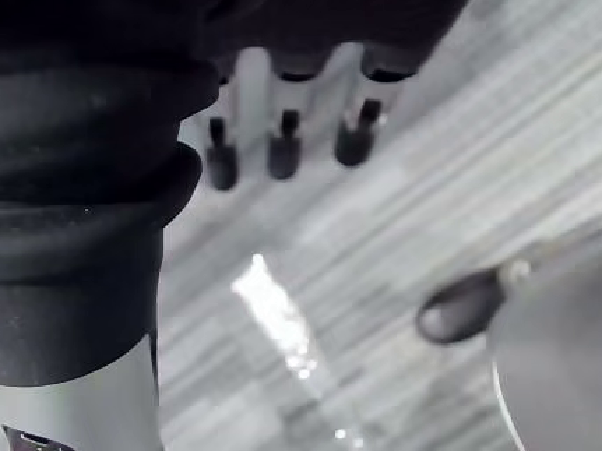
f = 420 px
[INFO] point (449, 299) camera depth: 56.6 cm
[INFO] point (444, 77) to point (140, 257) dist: 60.4 cm
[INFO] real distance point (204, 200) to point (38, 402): 60.9 cm
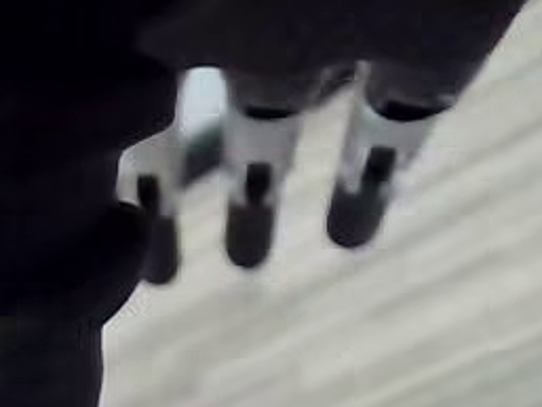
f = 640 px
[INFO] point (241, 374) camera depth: 67.6 cm
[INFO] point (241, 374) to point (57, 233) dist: 64.3 cm
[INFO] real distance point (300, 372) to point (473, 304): 18.0 cm
